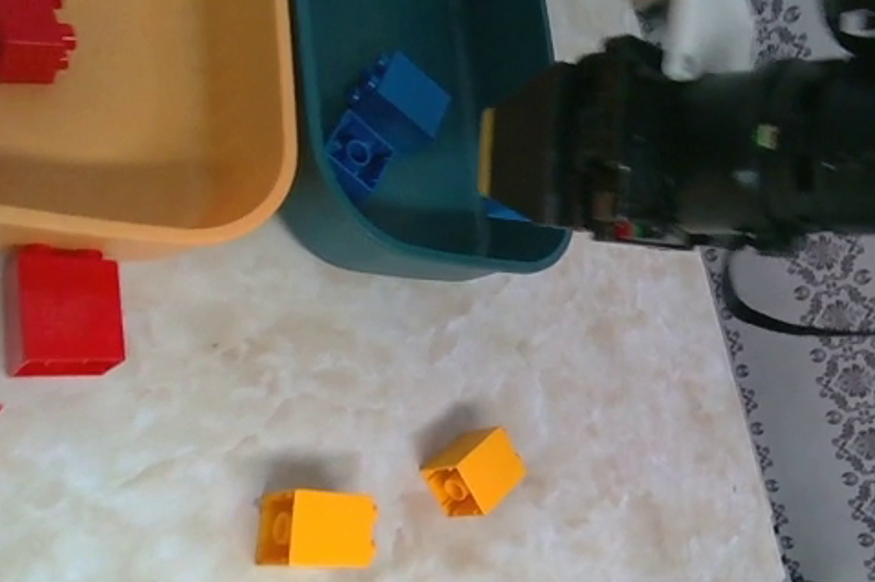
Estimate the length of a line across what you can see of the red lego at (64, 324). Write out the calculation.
Real size ≈ 4.7 cm
Edges: (64, 249), (64, 376)
Size in the image = 376 − 249 = 127 px
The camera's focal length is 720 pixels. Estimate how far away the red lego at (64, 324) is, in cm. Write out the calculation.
Depth = focal length × real size ÷ size in the image = 720 × 4.7 ÷ 127 = 26.6 cm
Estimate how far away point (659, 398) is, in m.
0.55
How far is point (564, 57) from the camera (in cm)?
54.5
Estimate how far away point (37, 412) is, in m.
0.27
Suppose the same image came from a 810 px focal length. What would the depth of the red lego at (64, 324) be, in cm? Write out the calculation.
Depth = focal length × real size ÷ size in the image = 810 × 4.7 ÷ 127 = 30.0 cm
